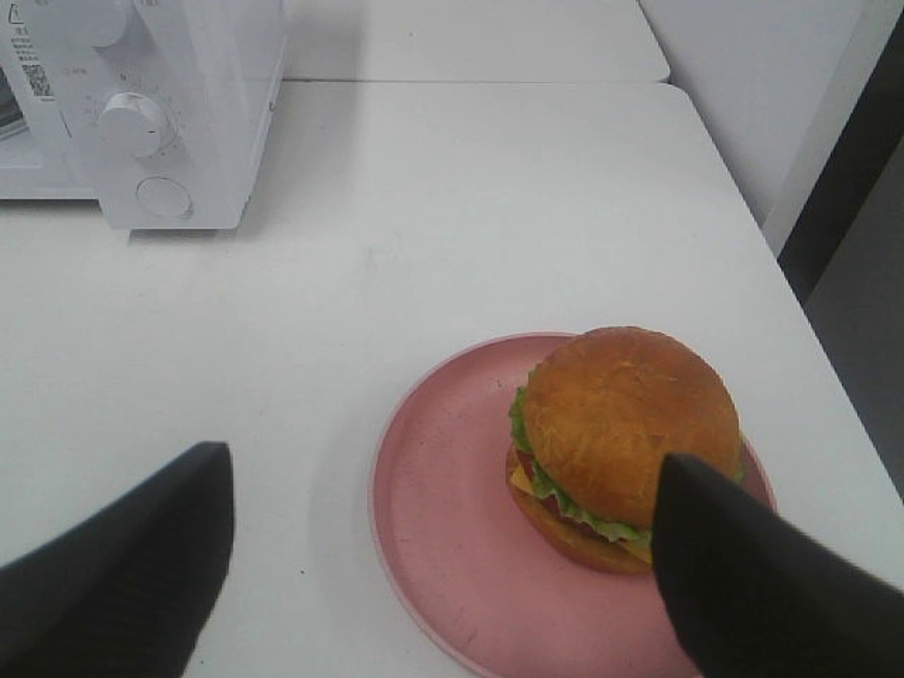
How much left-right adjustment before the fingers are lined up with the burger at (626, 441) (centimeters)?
right: 7.9 cm
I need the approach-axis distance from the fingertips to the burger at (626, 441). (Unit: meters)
roughly 0.164 m
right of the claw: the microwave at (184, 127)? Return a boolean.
false
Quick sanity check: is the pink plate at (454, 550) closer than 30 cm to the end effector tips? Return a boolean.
true
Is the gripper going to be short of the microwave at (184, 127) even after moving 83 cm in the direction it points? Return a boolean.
false
